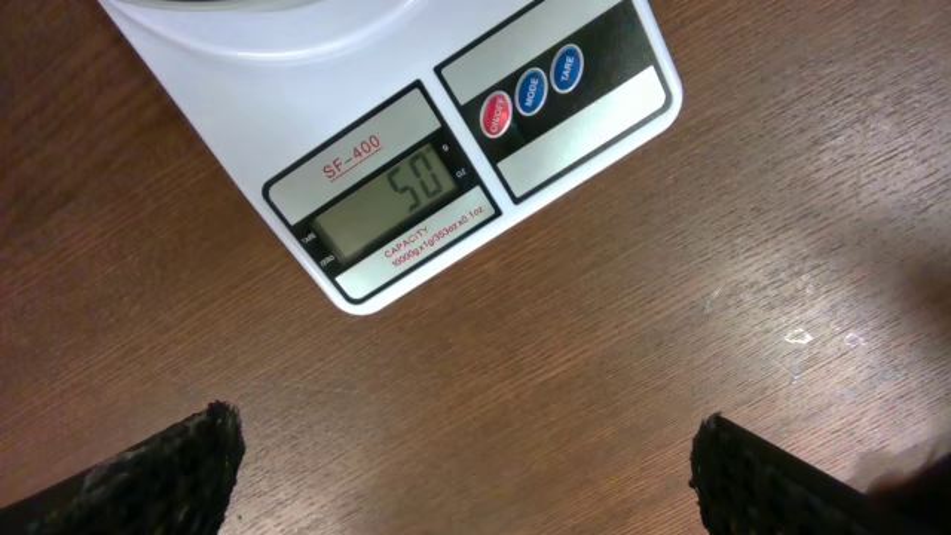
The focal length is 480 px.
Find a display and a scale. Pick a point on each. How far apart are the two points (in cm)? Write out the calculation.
Display: pixel (413, 183), depth: about 17.4 cm
Scale: pixel (401, 119), depth: about 16.6 cm
Gap in the image plane: about 2.1 cm
Depth gap = 17.4 - 16.6 = 0.8 cm
Straight-line distance = sqrt(gap in the image plane^2 + depth gap^2) = sqrt(2.1^2 + 0.8^2) = 2.2 cm
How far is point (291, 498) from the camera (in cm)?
22.6
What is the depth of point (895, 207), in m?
0.20
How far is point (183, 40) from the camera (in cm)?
14.9
